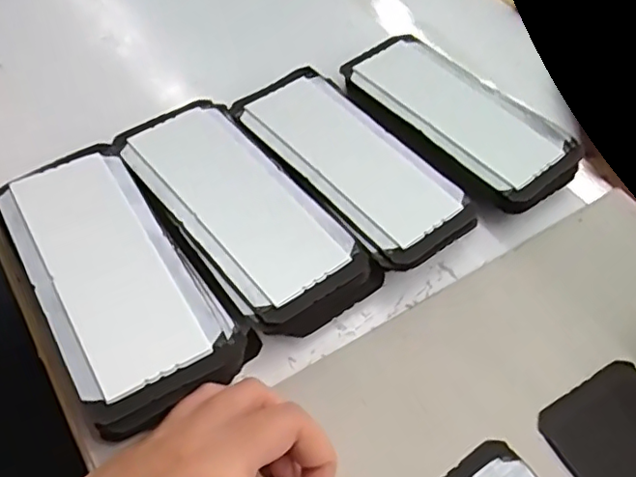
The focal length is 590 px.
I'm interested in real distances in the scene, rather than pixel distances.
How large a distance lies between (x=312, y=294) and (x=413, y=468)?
97 mm

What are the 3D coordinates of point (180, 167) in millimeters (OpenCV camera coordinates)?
(-84, -43, 360)

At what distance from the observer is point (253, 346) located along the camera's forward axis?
12.20 inches

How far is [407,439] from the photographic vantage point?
289 millimetres

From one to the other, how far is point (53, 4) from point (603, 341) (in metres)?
0.458

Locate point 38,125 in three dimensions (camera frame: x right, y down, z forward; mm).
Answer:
(-218, -88, 461)

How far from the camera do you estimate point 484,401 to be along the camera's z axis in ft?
0.995

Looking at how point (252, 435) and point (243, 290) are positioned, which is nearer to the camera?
point (252, 435)

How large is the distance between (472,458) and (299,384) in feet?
0.298

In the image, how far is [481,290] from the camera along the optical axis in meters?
0.343

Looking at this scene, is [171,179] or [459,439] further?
[171,179]

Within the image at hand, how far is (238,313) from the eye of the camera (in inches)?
11.85

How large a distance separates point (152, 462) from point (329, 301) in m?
0.118

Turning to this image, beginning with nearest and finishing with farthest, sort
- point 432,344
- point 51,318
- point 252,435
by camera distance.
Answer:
point 252,435 < point 51,318 < point 432,344

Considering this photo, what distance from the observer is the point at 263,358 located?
0.310 m

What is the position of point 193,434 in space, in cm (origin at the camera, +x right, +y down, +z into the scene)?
(-5.1, 8.1, 24.6)

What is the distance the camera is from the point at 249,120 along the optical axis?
0.382m

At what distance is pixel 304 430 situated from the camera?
25.5 cm

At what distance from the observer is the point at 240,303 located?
0.996 feet

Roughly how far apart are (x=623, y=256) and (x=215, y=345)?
0.250 m

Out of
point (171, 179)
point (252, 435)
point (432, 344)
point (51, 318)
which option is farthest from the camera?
point (171, 179)

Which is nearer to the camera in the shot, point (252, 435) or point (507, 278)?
point (252, 435)

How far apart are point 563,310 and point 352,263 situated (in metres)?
0.125
